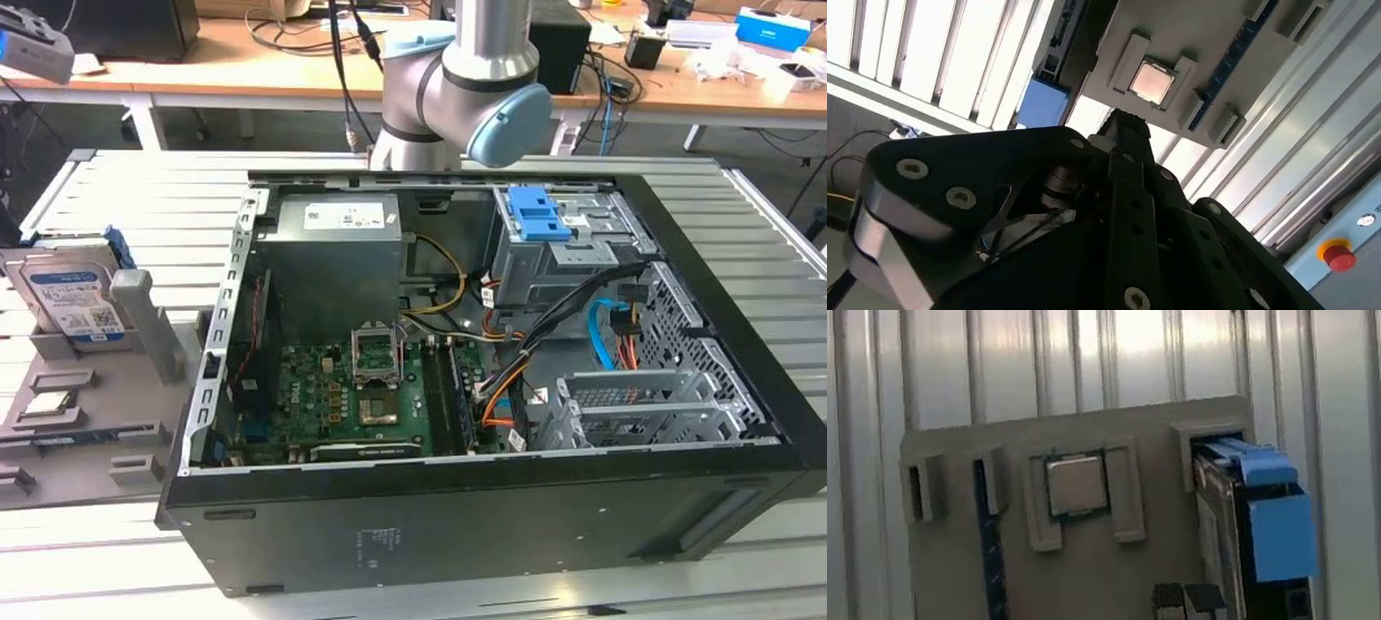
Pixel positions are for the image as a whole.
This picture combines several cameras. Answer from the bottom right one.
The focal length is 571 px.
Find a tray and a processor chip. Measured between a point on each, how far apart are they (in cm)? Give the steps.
Tray: pixel (1123, 579), depth ≈ 32.9 cm
Processor chip: pixel (1075, 484), depth ≈ 32.1 cm
Offset across the image ≈ 6.2 cm
Depth offset = 32.9 − 32.1 = 0.8 cm
Distance = √(offset across the image² + depth offset²) = √(6.2² + 0.8²) = 6.3 cm
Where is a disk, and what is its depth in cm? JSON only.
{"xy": [1244, 516], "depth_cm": 18.5}
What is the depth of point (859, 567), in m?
0.339
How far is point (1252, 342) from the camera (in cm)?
34.4
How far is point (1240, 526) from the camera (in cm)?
18.6
